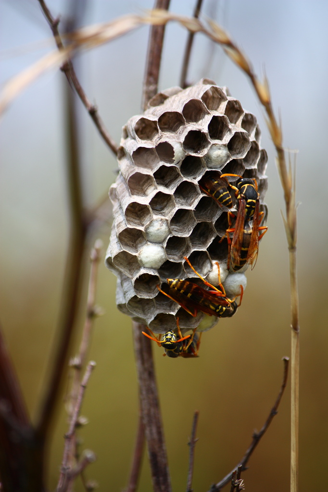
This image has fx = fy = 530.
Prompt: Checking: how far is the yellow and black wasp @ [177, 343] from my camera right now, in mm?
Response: About 100 mm

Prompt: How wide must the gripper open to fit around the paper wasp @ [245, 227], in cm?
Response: About 0.7 cm

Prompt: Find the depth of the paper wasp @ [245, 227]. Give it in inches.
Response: About 3.9 in

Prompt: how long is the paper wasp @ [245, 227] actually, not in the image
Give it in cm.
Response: About 1.7 cm

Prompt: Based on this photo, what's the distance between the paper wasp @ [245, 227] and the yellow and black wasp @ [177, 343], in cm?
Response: About 2.5 cm

